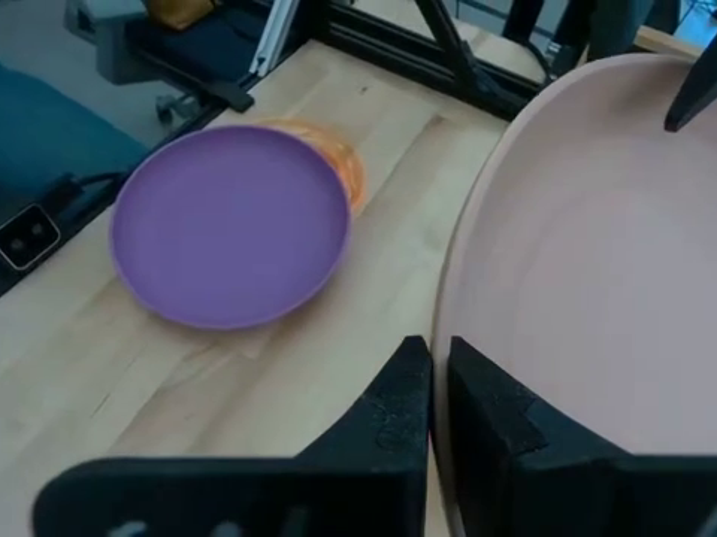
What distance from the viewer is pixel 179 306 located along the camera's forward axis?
38.9cm

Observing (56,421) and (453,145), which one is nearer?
(56,421)

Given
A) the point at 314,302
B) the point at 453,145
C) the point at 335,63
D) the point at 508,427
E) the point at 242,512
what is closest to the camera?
the point at 242,512

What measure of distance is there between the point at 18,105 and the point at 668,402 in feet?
2.42

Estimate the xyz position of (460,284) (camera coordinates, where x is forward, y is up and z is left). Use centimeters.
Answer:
(11.5, -0.4, -2.5)

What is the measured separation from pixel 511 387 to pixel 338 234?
349 millimetres

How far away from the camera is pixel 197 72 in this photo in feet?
3.49

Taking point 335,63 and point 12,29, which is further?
point 12,29

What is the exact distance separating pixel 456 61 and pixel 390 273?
0.30 m

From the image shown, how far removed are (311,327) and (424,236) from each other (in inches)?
5.84

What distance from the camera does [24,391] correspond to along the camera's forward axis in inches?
13.82

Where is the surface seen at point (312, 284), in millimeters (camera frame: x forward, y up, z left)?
(399, -13, 36)

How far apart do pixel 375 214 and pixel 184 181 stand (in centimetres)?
17.8

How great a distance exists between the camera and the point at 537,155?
0.434 feet

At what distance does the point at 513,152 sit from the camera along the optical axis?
4.82 inches

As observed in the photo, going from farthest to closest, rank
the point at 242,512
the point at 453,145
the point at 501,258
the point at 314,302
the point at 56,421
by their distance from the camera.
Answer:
the point at 453,145, the point at 314,302, the point at 56,421, the point at 501,258, the point at 242,512

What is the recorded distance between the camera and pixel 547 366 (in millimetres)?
131

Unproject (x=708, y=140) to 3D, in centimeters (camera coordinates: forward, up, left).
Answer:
(15.2, 4.2, -11.5)

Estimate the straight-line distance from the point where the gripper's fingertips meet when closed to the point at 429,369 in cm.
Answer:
2.1

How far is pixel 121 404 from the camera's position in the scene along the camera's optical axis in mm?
353

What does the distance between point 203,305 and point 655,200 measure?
330 millimetres

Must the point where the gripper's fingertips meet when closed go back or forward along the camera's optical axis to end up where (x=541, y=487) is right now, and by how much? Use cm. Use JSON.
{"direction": "back", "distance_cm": 5.5}

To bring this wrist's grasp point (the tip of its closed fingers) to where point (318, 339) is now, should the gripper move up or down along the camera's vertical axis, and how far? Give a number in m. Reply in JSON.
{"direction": "down", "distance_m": 0.038}

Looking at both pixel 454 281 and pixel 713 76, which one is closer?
pixel 454 281

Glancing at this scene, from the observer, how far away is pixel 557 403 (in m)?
0.13

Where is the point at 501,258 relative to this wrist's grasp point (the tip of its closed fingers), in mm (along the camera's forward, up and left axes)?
(22, 22, -21)

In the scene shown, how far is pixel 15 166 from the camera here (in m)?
0.58
